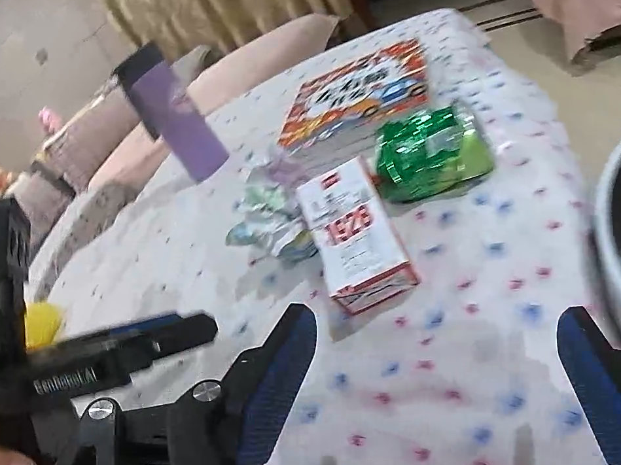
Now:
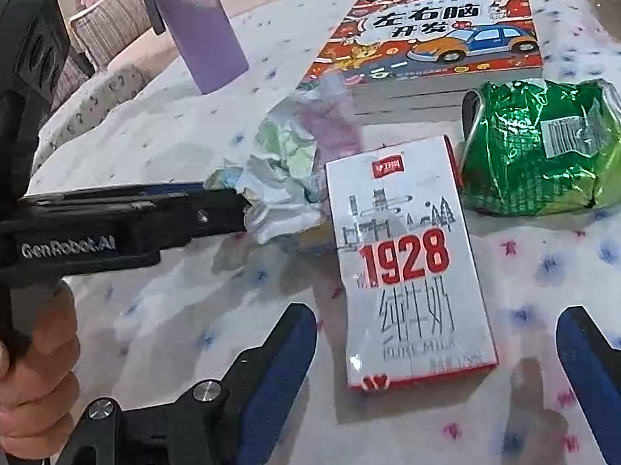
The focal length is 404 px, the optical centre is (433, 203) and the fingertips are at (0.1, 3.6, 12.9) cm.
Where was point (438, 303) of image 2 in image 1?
[370, 242]
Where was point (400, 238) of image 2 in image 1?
[344, 216]
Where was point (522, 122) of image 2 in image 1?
[412, 141]
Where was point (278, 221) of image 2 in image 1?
[279, 239]
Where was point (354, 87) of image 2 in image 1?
[309, 148]
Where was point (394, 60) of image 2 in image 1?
[334, 123]
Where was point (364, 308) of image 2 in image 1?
[332, 256]
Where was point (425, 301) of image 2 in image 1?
[363, 243]
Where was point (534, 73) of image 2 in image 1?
[421, 108]
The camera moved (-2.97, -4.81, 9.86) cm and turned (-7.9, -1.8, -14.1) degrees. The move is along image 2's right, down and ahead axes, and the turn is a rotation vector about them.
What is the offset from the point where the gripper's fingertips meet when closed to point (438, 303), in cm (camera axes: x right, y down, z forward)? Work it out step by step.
Same point in image 1: (370, 242)
Lens distortion: small
With the camera's turn undone = (370, 242) rotated by (7.9, 1.8, 14.1) degrees = (382, 172)
Parallax in y = 172 − 303 = -131 px
Pixels from centre = 172 − 203 = -31 px
Depth = (focal length × move down − pixels from centre × move ahead) ÷ parallax = (404 × (-4.81) − (-31) × 9.86) ÷ (-131) = (-1943.24 − (-305.66)) ÷ (-131) = -1637.58 ÷ (-131) = 12.5 cm
Right of the camera = (x − centre x) × depth ÷ focal length = (438 − 433) × 12.5 ÷ 404 = 0.2 cm
Down from the camera = (y − centre y) × depth ÷ focal length = (303 − 203) × 12.5 ÷ 404 = 3.1 cm
From the fingertips = (right, down, depth) − fingertips = (0.2, 3.1, 12.5) − (0.1, 3.6, 12.9) = (0.1, -0.5, -0.4) cm
Between the fingers? yes
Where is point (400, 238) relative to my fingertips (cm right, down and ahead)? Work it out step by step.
Same point in image 1: (344, 216)
Lens distortion: small
With the camera's turn undone = (344, 216) rotated by (7.9, 1.8, 14.1) degrees = (363, 140)
Parallax in y = 140 − 238 = -98 px
Pixels from centre = 140 − 203 = -63 px
Depth = (focal length × move down − pixels from centre × move ahead) ÷ parallax = (404 × (-4.81) − (-63) × 9.86) ÷ (-98) = (-1943.24 − (-621.18)) ÷ (-98) = -1322.06 ÷ (-98) = 13.5 cm
Right of the camera = (x − centre x) × depth ÷ focal length = (400 − 433) × 13.5 ÷ 404 = -1.1 cm
Down from the camera = (y − centre y) × depth ÷ focal length = (238 − 203) × 13.5 ÷ 404 = 1.2 cm
From the fingertips = (right, down, depth) − fingertips = (-1.1, 1.2, 13.5) − (0.1, 3.6, 12.9) = (-1.2, -2.4, 0.6) cm
Between the fingers? no
